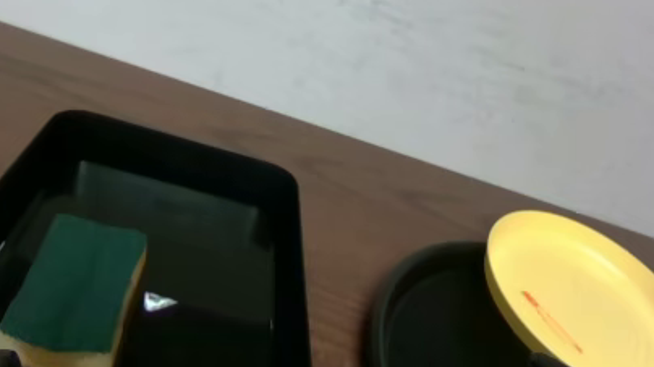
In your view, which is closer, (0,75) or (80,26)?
(0,75)

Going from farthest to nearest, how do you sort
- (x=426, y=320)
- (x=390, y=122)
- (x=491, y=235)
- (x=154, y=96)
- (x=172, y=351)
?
(x=390, y=122) → (x=154, y=96) → (x=491, y=235) → (x=426, y=320) → (x=172, y=351)

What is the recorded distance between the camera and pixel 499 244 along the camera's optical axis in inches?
18.26

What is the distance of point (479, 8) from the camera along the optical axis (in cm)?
56.6

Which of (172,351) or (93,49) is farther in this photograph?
(93,49)

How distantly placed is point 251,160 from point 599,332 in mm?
311

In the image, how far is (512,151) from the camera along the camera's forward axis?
2.158 ft

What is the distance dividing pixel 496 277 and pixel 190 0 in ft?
1.333

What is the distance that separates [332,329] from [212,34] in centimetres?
36.5

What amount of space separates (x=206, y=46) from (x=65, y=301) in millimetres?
390

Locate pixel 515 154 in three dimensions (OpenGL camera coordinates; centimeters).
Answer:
(22.4, 3.4, -66.1)

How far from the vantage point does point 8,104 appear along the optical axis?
1.402 feet

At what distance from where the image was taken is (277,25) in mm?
568

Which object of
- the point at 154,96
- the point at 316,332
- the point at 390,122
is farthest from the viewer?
the point at 390,122

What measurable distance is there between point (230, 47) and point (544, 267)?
38.6 cm

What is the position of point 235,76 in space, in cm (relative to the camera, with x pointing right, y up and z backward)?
(-10.6, 12.2, -59.8)

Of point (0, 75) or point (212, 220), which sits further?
point (0, 75)

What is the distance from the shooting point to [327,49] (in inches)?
22.97

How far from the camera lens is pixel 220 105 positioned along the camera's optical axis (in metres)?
0.584

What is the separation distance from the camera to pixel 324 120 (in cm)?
63.1

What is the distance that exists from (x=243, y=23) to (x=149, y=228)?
0.292m

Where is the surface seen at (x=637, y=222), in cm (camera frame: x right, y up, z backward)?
(39.4, -5.1, -71.6)

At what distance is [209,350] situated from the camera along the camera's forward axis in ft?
0.959
